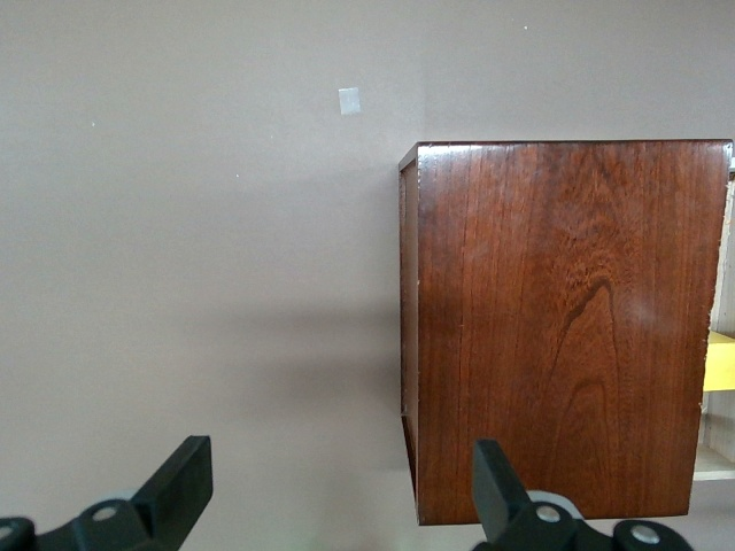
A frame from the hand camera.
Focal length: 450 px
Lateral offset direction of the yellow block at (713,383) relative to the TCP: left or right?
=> right
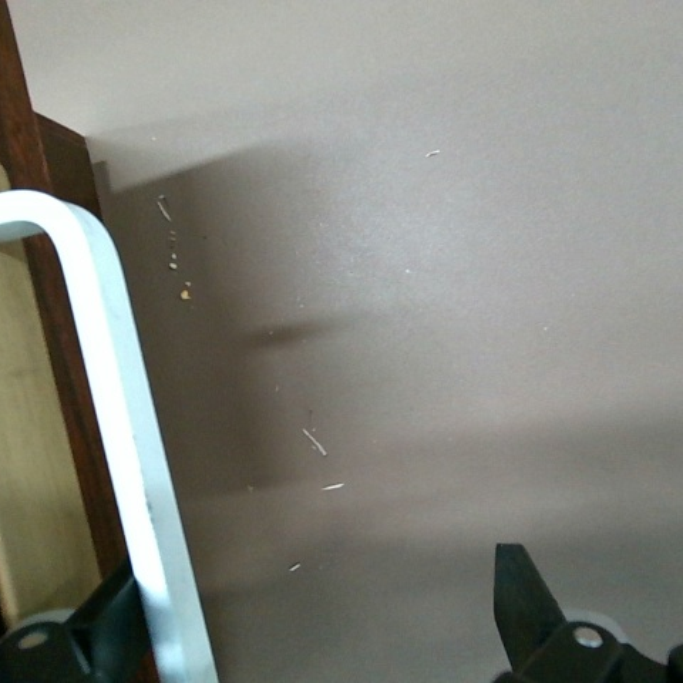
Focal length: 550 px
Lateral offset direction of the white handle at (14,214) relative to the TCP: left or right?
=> left
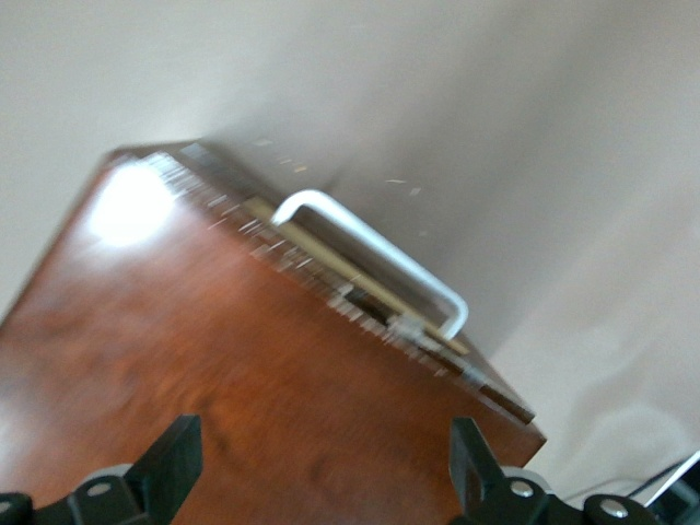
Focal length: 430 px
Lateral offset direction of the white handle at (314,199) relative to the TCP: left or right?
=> left
